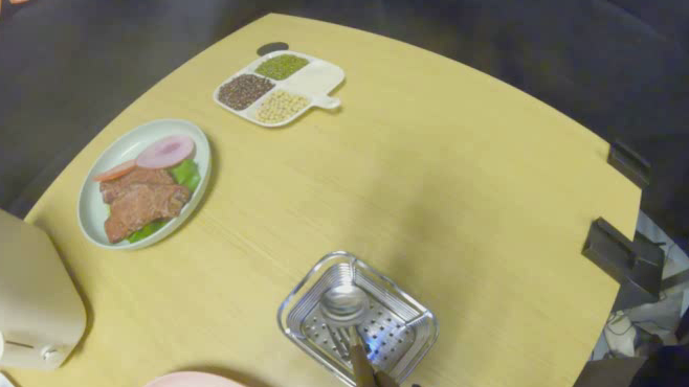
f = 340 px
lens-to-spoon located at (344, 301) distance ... 11.9 inches.
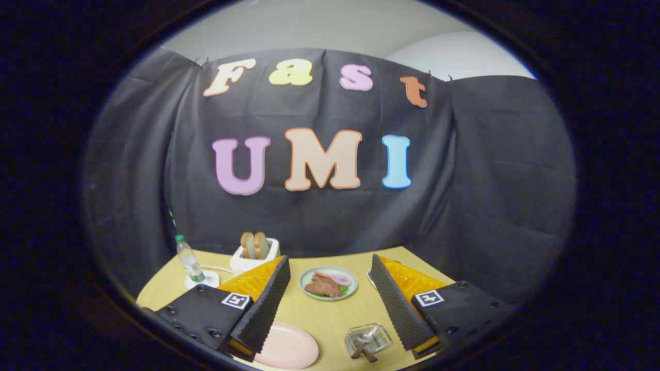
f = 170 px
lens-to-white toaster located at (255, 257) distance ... 16.7 inches.
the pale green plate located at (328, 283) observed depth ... 18.7 inches.
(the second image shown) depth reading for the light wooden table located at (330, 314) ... 14.2 inches.
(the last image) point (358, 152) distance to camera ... 29.7 inches.
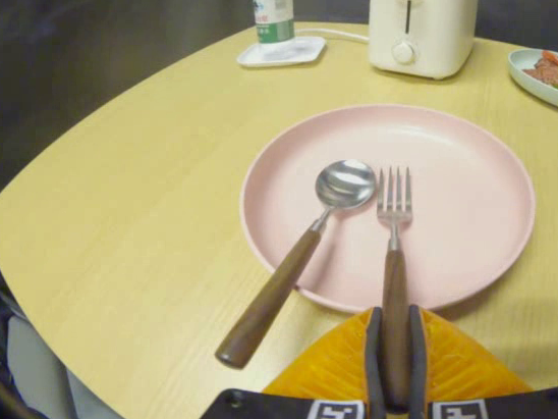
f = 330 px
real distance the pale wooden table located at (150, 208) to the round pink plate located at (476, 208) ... 10.7 inches.
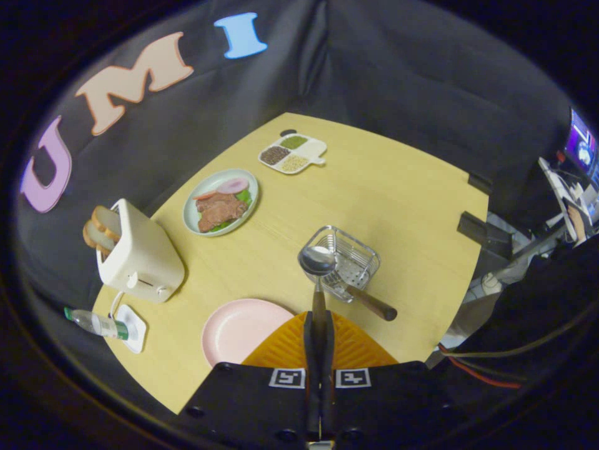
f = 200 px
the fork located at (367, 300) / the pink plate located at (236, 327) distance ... 9.5 inches.
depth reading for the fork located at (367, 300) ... 8.3 inches.
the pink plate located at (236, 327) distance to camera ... 12.1 inches.
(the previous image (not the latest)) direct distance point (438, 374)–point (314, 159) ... 8.7 inches.
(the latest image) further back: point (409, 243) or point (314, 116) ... Point (314, 116).
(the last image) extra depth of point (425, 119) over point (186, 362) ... 9.4 inches.
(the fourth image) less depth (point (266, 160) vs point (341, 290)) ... Point (341, 290).
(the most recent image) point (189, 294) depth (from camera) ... 14.2 inches.
